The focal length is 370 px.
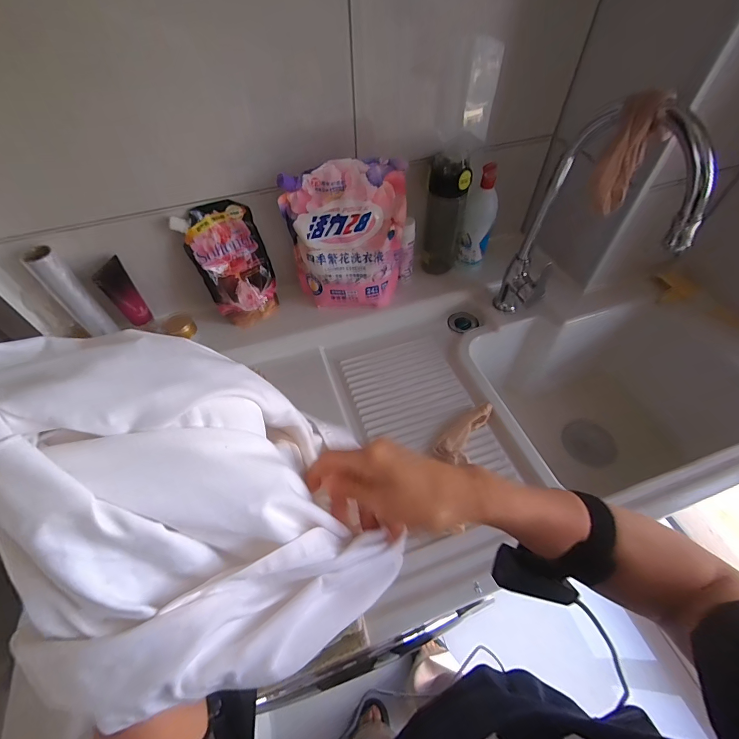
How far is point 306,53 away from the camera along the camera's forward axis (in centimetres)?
80.5

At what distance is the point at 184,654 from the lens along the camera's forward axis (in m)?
0.203

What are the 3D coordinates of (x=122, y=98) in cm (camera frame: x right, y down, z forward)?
(-55.4, -60.7, 82.8)

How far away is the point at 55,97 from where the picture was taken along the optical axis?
768 mm

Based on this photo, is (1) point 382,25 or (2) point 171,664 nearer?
(2) point 171,664

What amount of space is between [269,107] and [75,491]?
0.991m

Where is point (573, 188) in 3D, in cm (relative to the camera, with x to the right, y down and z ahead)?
(36.7, -32.6, 66.5)

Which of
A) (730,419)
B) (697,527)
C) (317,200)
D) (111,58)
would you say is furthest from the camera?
(697,527)

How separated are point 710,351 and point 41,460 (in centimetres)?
95.0

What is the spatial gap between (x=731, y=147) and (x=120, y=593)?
1.156 m

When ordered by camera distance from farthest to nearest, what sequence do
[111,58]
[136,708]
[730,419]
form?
[111,58], [730,419], [136,708]

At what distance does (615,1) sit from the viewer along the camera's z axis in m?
0.541

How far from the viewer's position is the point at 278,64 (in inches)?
32.53

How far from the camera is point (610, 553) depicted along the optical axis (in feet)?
0.916

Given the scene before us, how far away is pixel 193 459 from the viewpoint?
0.217 m

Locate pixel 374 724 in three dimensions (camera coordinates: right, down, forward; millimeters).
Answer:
(13, 961, 1000)

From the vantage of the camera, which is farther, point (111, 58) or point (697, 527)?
point (697, 527)

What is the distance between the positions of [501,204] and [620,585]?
2.935 feet

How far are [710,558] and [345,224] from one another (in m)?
0.617

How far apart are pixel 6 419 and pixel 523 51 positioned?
1000 millimetres

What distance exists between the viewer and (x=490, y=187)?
0.679 meters

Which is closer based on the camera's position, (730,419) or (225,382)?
(225,382)

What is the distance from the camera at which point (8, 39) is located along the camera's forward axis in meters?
0.689
